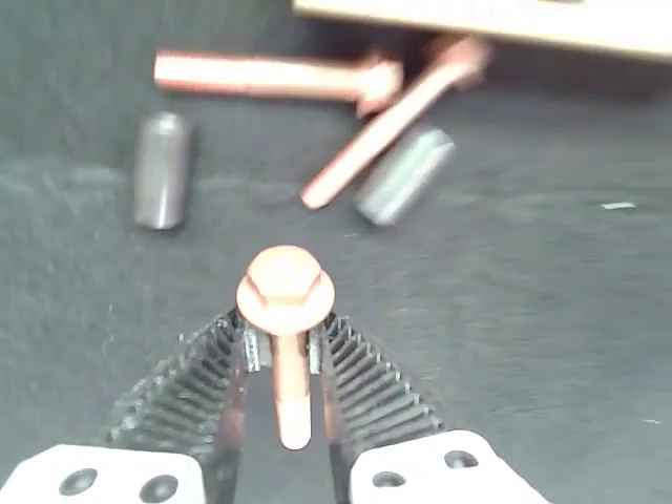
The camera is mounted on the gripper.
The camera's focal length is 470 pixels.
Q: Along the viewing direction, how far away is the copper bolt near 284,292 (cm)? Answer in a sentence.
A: From the lens, the copper bolt near 284,292 is about 10.8 cm away.
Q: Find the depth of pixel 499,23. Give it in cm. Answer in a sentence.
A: From where the picture was taken, pixel 499,23 is about 13.5 cm away.
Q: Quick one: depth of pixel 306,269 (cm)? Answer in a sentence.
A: Pixel 306,269 has a depth from the camera of 11.2 cm.
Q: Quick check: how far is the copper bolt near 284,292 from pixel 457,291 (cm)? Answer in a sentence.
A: The distance separating the copper bolt near 284,292 and pixel 457,291 is roughly 10.8 cm.
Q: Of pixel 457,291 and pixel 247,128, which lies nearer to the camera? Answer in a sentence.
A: Between pixel 247,128 and pixel 457,291, the nearer to the camera turns out to be pixel 247,128.
